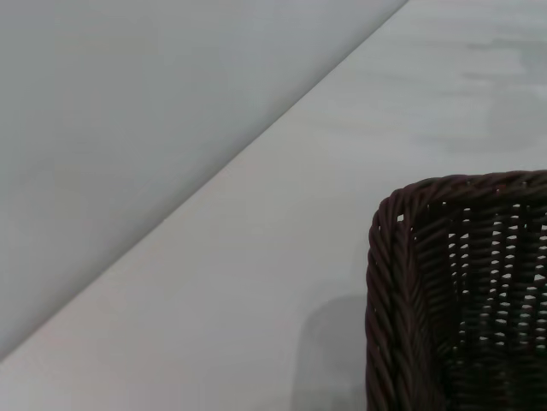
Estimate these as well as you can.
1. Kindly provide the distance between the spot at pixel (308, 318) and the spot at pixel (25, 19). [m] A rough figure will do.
0.24 m
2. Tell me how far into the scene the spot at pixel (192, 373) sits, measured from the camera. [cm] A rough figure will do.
32 cm
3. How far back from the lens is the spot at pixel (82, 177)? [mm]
332 mm
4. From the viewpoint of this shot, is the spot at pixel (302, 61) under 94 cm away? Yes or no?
yes
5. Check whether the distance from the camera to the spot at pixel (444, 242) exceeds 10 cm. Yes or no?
yes
